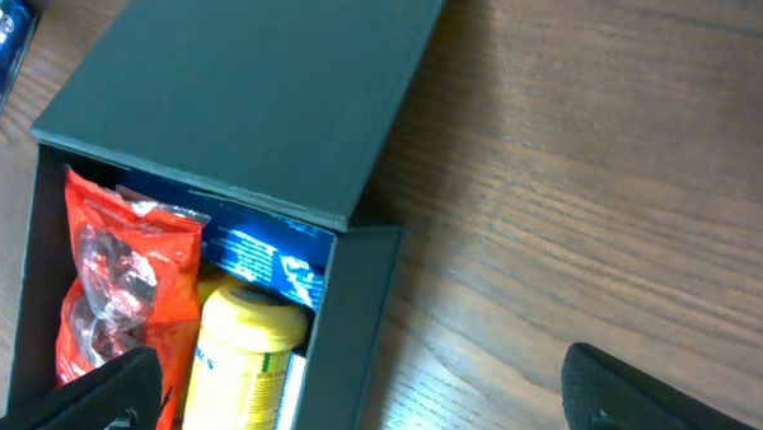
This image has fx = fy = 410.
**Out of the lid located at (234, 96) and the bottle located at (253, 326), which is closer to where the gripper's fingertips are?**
The bottle.

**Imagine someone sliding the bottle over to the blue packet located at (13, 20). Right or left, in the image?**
Left.

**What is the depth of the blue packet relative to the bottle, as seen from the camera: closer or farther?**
Farther.

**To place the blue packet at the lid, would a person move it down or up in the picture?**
Down.

